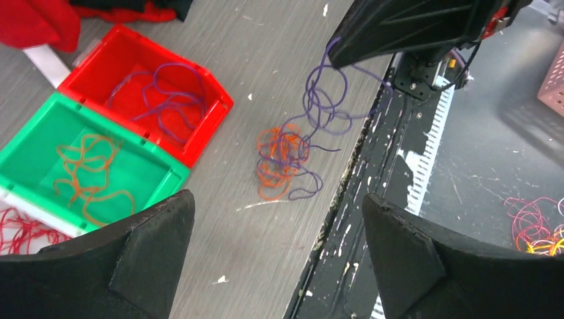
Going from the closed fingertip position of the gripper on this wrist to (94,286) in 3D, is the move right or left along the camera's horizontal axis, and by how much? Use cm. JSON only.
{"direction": "left", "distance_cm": 4.3}

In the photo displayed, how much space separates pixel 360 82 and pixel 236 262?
0.366 meters

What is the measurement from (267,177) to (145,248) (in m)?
0.348

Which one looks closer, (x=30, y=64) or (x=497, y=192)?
(x=30, y=64)

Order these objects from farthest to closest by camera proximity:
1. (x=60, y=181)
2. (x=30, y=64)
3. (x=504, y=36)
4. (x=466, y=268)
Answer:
1. (x=504, y=36)
2. (x=30, y=64)
3. (x=60, y=181)
4. (x=466, y=268)

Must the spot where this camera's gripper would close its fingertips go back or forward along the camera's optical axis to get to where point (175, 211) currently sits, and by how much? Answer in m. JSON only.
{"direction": "back", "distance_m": 0.028}

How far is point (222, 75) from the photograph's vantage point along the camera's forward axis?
470 mm

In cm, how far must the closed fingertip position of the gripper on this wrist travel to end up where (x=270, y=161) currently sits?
30.0

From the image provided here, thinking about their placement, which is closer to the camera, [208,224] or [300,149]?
[208,224]

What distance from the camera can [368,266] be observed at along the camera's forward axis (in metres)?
0.432

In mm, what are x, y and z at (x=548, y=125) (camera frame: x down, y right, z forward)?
(-69, 519, 553)

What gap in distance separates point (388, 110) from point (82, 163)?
1.598ft

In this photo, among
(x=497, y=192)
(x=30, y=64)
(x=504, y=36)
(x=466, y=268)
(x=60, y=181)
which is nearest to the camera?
(x=466, y=268)

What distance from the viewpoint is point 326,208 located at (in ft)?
1.463

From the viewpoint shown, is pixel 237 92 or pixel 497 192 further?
pixel 497 192

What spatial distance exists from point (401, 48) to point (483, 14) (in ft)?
0.144

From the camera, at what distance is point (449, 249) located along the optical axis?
72 mm

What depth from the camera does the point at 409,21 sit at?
0.165 metres

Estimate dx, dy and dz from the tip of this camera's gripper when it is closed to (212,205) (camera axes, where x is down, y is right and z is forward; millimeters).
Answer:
(47, -98, 268)

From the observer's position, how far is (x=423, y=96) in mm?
518

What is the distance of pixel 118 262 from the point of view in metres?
0.080

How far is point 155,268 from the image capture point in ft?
0.334

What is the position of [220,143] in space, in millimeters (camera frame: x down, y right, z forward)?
(-28, -94, 442)

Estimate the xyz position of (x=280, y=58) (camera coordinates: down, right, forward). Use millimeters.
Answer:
(-178, -2, 496)

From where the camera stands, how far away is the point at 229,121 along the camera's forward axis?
1.486 feet

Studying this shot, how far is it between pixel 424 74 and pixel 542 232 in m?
0.341

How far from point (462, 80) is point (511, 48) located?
15.7 cm
